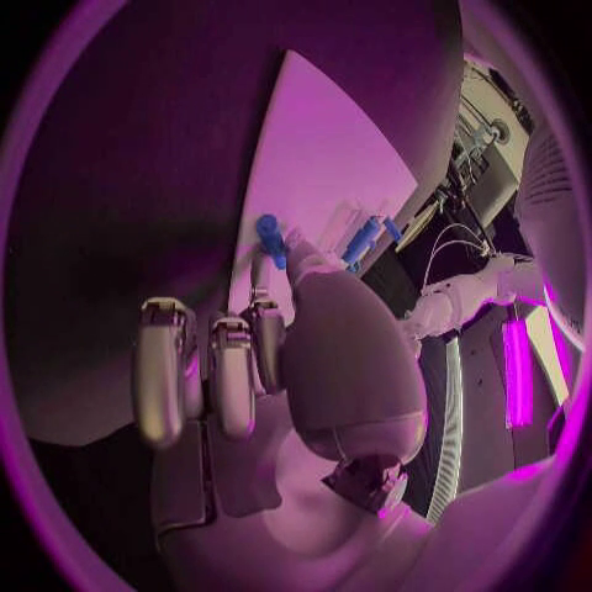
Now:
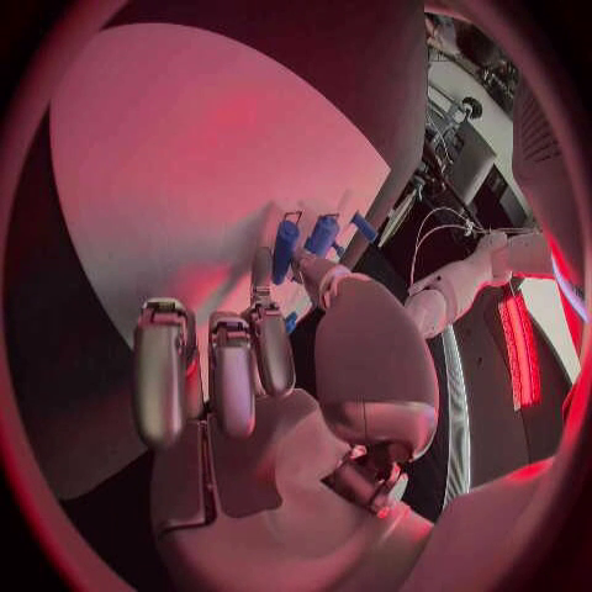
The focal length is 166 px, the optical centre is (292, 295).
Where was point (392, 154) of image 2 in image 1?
[420, 169]
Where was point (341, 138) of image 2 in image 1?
[390, 164]
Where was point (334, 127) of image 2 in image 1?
[389, 158]
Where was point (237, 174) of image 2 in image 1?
[337, 180]
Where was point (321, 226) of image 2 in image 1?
[370, 224]
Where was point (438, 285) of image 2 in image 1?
[447, 291]
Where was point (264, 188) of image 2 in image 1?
[345, 191]
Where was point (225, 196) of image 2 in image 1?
[328, 191]
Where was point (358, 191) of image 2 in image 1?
[392, 200]
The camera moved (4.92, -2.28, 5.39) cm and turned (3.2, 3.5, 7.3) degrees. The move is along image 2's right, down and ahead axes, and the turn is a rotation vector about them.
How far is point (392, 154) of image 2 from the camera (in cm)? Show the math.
In image 1: (420, 169)
Lens distortion: too large to triangulate
Depth by eye ≈ 21.7 cm
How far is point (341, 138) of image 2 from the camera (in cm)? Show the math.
In image 1: (390, 164)
Lens distortion: too large to triangulate
Depth by eye ≈ 11.0 cm
